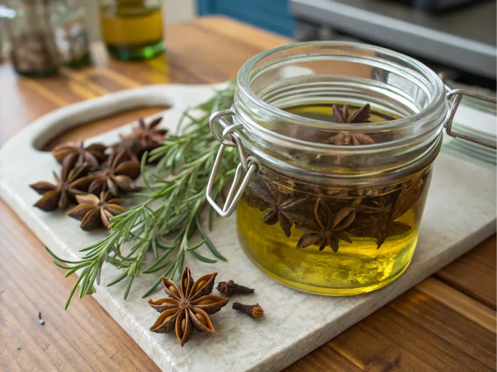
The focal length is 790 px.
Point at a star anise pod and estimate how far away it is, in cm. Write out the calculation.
Position in the image: (187, 306)
Opposite edges: (155, 332), (216, 274)
Size in pixels = √((216 - 155)² + (332 - 274)²) = 84 px
Real size ≈ 3.2 cm
Distance = focal length · real size / size in pixels = 790 · 3.2 / 84 = 30.1 cm
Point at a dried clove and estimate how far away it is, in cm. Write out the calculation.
Position in the image: (232, 288)
Opposite edges: (216, 286), (253, 290)
Size in pixels = √((253 - 216)² + (290 - 286)²) = 37 px
Real size ≈ 1.5 cm
Distance = focal length · real size / size in pixels = 790 · 1.5 / 37 = 32.0 cm
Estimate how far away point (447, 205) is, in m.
0.360
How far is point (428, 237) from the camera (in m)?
0.341
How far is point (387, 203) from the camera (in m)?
0.293
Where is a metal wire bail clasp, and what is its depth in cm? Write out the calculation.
Position in the image: (243, 164)
Opposite edges: (226, 109), (231, 212)
Size in pixels = √((231 - 226)² + (212 - 109)²) = 103 px
Real size ≈ 3.9 cm
Distance = focal length · real size / size in pixels = 790 · 3.9 / 103 = 29.9 cm
